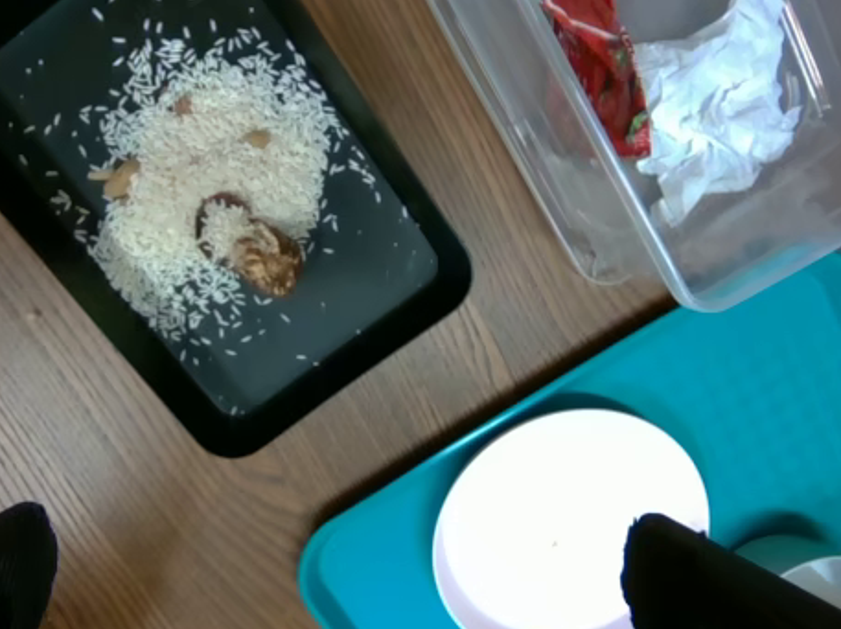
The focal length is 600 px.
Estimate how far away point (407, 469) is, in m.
0.395
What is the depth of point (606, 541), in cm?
41.5
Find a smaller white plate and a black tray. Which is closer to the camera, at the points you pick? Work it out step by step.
Smaller white plate: at (587, 469), depth: about 40.1 cm
Black tray: at (6, 63), depth: about 32.1 cm
Comparison: 32.1 < 40.1
Closer to the camera: black tray
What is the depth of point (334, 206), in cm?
35.2
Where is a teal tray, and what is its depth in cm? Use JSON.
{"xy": [768, 381], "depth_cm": 40.1}
